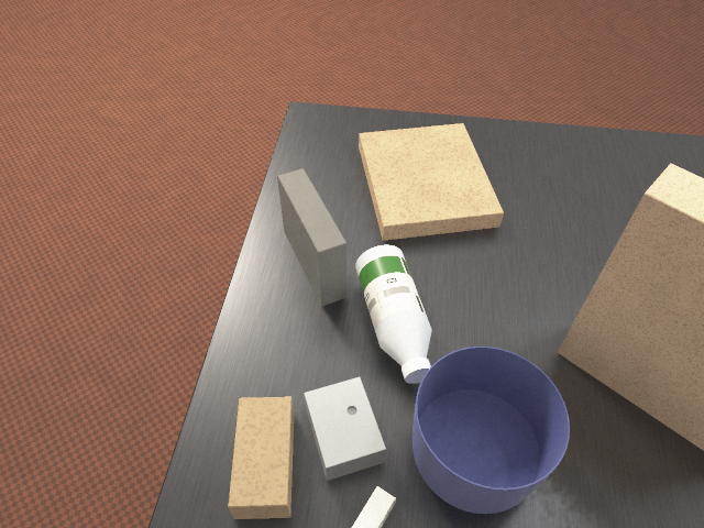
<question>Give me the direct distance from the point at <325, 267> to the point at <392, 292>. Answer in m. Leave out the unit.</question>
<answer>0.08</answer>
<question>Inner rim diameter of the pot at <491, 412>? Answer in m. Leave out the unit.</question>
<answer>0.13</answer>
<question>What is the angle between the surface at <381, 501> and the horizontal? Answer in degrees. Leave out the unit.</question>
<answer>0</answer>
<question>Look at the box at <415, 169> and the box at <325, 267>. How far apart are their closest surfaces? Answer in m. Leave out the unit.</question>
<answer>0.08</answer>
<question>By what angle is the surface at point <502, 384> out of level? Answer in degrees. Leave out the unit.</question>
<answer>86</answer>
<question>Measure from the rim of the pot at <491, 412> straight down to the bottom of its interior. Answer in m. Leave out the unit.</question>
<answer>0.08</answer>
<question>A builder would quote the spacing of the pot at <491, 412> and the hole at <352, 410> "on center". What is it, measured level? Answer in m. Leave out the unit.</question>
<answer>0.13</answer>
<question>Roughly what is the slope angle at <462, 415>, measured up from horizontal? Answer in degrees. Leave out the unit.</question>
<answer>0</answer>
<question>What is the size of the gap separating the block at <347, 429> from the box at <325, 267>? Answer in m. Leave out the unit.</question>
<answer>0.12</answer>
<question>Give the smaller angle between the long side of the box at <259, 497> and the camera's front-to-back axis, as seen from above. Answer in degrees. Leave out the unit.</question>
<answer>2</answer>
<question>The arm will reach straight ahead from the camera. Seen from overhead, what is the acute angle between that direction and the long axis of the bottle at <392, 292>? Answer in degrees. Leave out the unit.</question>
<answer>14</answer>
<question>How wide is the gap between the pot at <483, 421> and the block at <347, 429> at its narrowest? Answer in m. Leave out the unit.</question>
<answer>0.03</answer>
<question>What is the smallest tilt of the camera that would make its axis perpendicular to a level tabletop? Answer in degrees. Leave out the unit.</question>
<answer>39</answer>
